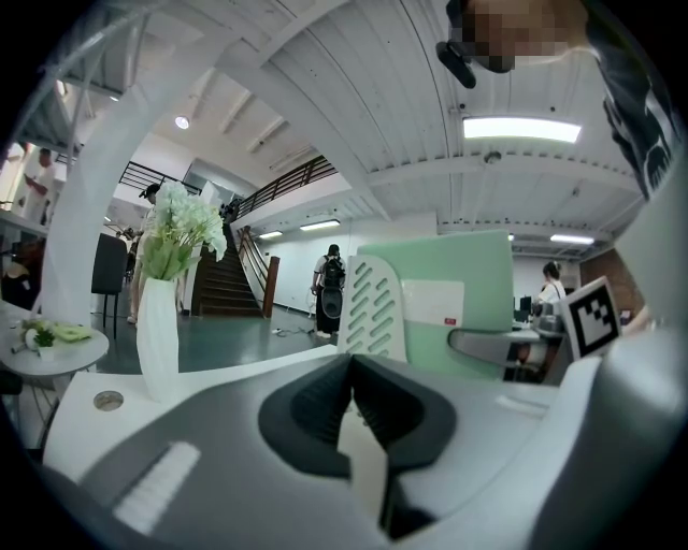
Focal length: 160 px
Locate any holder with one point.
column 371, row 310
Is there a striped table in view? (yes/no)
no
